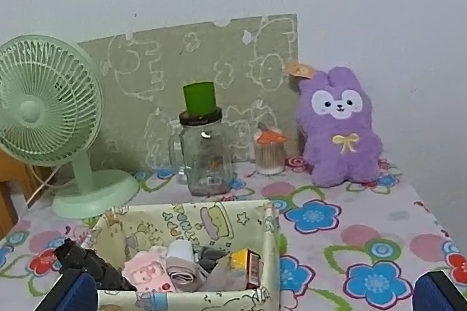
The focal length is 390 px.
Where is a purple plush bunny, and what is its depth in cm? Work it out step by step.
Position in the image: (339, 128)
Edges: (301, 135), (373, 121)
Apparent span = sqrt((373 - 301)**2 + (135 - 121)**2) = 73 px
Actual span ~ 12.8 cm
Depth = focal length * actual span / apparent span = 390 * 12.8 / 73 = 68.4 cm
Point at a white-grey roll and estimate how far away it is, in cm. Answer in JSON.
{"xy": [184, 262], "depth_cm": 38.0}
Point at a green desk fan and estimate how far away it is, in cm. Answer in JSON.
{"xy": [41, 109], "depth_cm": 51.3}
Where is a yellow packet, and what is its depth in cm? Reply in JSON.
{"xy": [245, 266], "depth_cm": 35.9}
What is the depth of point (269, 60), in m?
0.728
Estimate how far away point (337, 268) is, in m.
0.456
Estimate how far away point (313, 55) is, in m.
0.723
